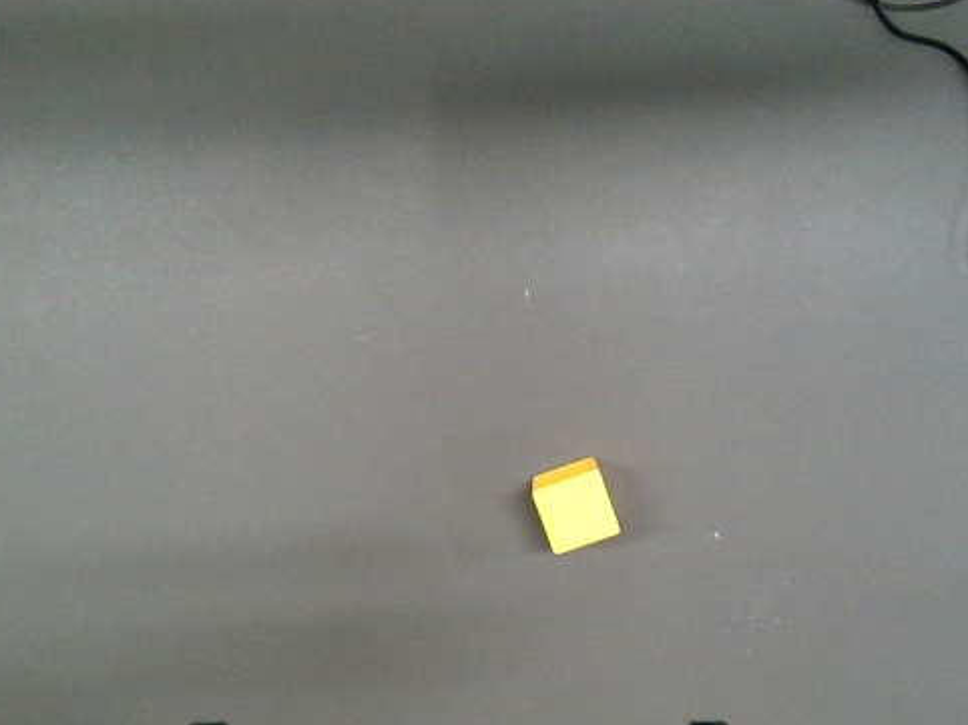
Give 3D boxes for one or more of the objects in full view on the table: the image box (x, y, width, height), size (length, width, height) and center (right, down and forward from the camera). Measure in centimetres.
yellow cube: [532, 458, 89, 96]; [5.2, 5.0, 5.6]; [6.6, 10.2, 56.6] cm

